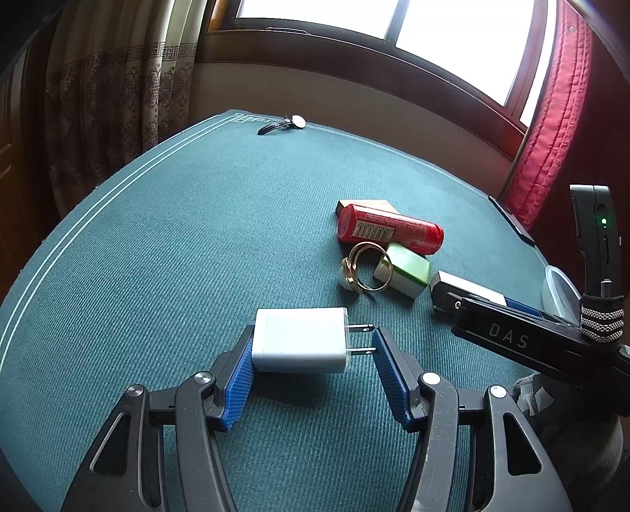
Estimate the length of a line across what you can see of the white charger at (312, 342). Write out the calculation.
Actual size ≈ 3.0 cm
Edges: (312, 308), (313, 373)
Size in the image = √((313 - 312)² + (373 - 308)²) = 65 px
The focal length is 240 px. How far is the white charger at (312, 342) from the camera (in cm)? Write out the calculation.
Depth = focal length × actual size / size in the image = 240 × 3.0 / 65 = 11.1 cm
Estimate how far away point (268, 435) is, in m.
0.092
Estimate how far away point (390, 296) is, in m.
0.170
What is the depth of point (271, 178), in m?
0.245
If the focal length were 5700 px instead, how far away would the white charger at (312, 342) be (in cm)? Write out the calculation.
Depth = focal length × actual size / size in the image = 5700 × 3.0 / 65 = 263.1 cm
